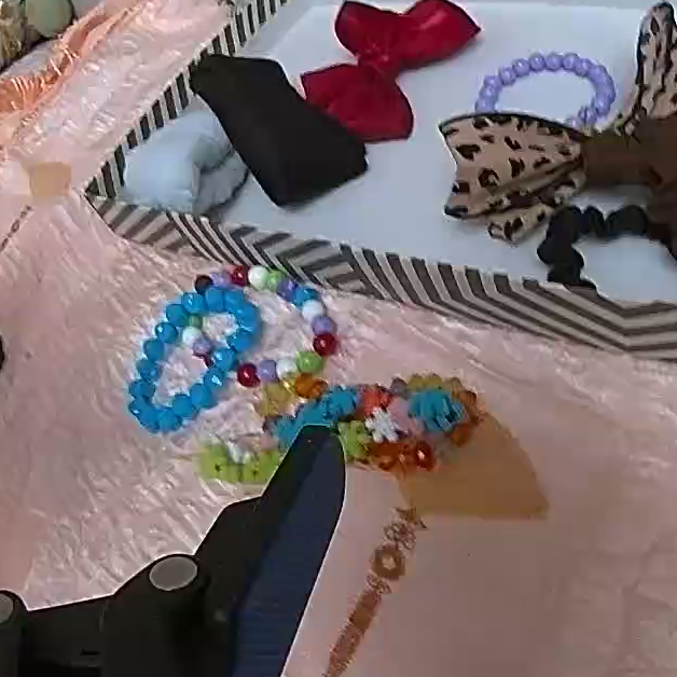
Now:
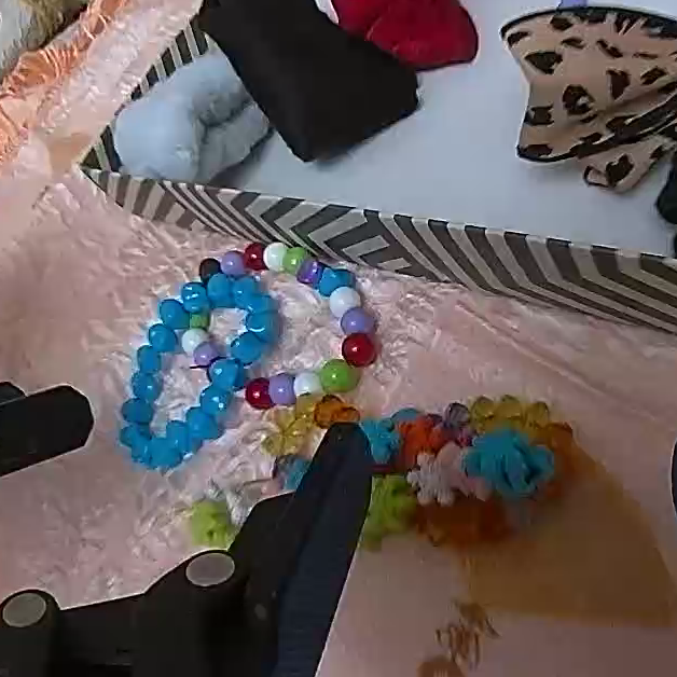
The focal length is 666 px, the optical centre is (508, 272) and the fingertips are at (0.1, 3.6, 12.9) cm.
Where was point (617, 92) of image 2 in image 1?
[515, 173]
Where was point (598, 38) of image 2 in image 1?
[505, 135]
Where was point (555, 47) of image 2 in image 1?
[476, 141]
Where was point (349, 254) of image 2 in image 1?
[317, 277]
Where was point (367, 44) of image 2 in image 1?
[328, 117]
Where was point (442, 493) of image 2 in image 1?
[389, 433]
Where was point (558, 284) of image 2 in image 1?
[470, 299]
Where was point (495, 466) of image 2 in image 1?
[428, 409]
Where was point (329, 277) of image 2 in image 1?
[301, 293]
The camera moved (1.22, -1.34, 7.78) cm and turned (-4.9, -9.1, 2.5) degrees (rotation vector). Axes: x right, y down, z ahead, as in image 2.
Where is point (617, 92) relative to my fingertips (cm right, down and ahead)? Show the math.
Same point in image 1: (515, 173)
Lens distortion: too large to triangulate
Depth ~ 16.3 cm
Right of the camera ~ 2.8 cm
Down from the camera ~ -4.6 cm
Offset = (right, down, depth) - fingertips = (2.8, -4.6, 16.3) - (0.1, 3.6, 12.9) = (2.7, -8.2, 3.4) cm
Between the fingers? no
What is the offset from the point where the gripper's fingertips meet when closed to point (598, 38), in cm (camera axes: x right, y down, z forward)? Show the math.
Same point in image 1: (505, 135)
Lens distortion: too large to triangulate
Depth ~ 16.4 cm
Right of the camera ~ 2.4 cm
Down from the camera ~ -6.1 cm
Offset = (right, down, depth) - fingertips = (2.4, -6.1, 16.4) - (0.1, 3.6, 12.9) = (2.3, -9.7, 3.5) cm
Between the fingers? no
